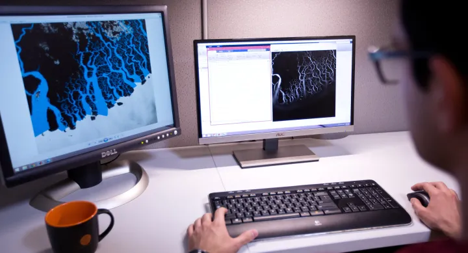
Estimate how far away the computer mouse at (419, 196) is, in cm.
99.8
